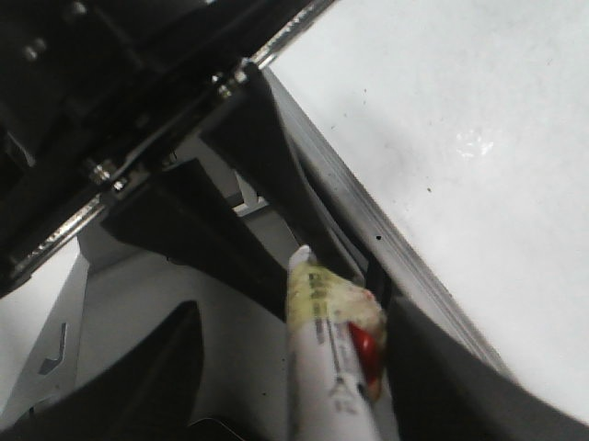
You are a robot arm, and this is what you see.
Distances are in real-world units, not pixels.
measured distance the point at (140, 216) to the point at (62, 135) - 1.1 inches
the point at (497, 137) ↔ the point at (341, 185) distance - 3.9 inches
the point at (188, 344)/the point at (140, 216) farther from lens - the point at (140, 216)
